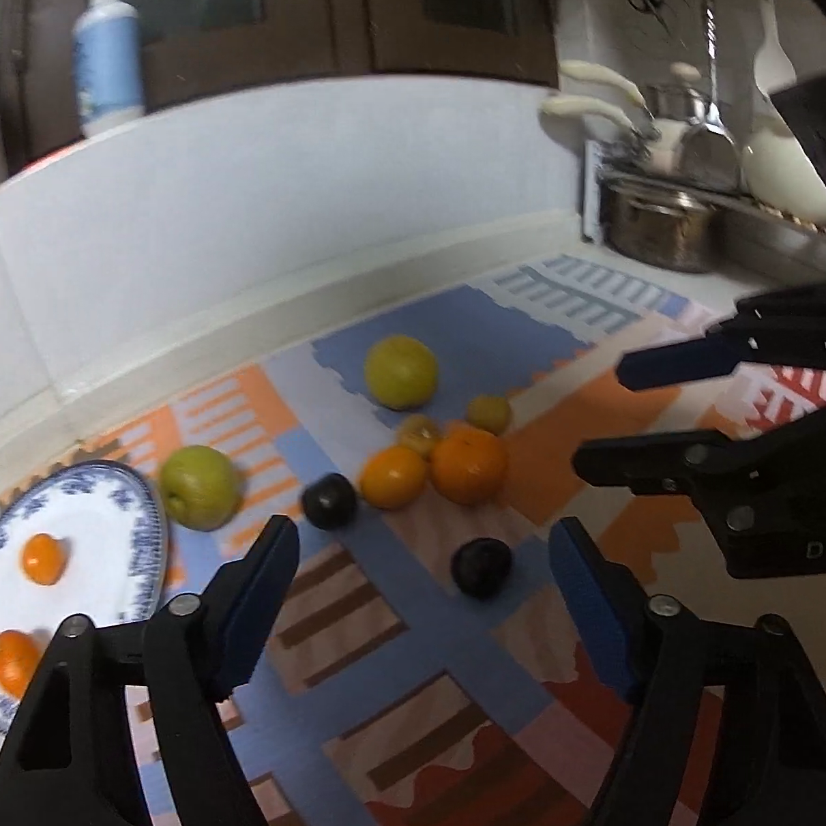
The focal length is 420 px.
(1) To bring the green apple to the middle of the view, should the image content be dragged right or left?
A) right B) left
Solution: A
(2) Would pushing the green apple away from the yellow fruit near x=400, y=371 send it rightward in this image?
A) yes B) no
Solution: B
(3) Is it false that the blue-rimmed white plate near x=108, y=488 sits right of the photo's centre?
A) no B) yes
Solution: B
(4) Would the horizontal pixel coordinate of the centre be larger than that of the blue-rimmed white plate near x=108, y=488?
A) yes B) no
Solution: A
